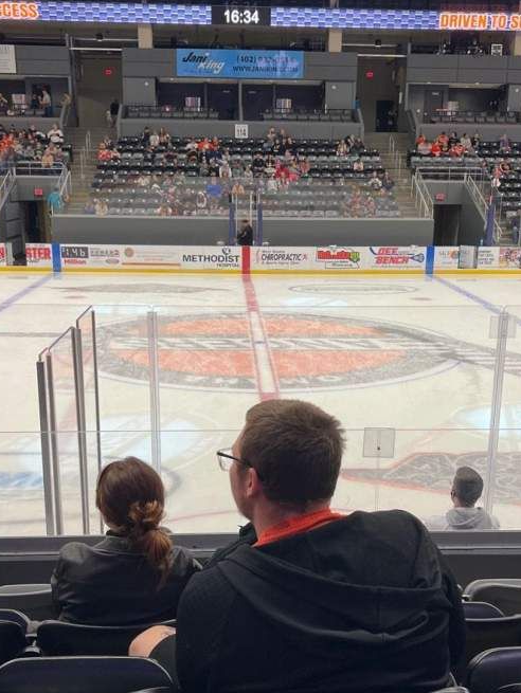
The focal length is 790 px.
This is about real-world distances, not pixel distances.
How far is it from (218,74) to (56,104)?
647 cm

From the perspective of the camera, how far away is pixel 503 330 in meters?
5.27

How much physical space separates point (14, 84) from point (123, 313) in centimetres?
2273

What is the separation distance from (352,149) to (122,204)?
32.4 feet

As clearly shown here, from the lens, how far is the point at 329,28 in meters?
29.6

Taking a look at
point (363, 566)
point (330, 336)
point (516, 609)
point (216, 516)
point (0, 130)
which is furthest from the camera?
point (0, 130)

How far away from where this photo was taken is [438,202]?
2422cm

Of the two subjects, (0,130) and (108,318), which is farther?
(0,130)

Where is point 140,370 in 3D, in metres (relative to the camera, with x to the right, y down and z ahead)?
(-1.27, 0.27, 8.37)

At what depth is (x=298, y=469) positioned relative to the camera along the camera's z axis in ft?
5.39

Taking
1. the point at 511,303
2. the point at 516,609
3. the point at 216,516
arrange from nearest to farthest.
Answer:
1. the point at 516,609
2. the point at 216,516
3. the point at 511,303

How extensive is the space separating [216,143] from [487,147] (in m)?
9.72

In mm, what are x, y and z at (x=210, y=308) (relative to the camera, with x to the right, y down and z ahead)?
(-907, -673, 14435)

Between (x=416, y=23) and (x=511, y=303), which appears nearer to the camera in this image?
(x=511, y=303)

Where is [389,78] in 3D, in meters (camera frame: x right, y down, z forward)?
(5.48, -11.31, 34.45)

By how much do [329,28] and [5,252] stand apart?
1616 cm

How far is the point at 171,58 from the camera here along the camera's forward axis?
30.1 m

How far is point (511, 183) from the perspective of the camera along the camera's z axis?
24.4 metres

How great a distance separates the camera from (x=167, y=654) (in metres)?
1.95

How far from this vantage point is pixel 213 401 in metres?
8.31

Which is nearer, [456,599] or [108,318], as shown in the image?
[456,599]

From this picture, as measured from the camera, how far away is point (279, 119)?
30.0 metres

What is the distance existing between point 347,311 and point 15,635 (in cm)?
1256
